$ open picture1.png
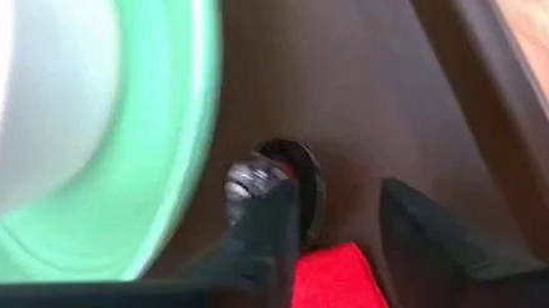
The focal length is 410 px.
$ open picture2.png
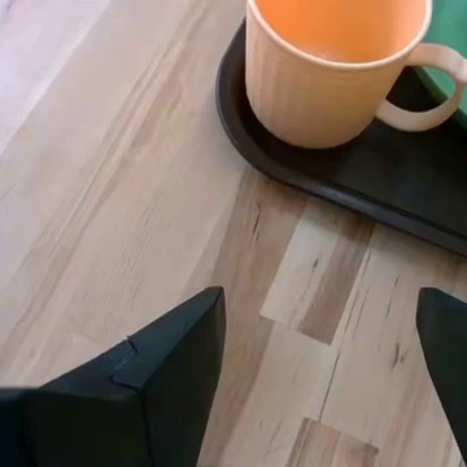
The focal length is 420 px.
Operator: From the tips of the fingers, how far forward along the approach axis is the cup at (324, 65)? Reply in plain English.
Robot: Close to 3.9 inches.
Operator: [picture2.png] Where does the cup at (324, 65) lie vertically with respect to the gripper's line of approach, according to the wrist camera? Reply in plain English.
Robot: 2.5 inches up relative to the gripper axis.
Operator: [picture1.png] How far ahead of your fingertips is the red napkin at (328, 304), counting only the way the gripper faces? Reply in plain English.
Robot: The red napkin at (328, 304) is 0.6 inches ahead.
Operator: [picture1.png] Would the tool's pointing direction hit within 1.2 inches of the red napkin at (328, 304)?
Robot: no
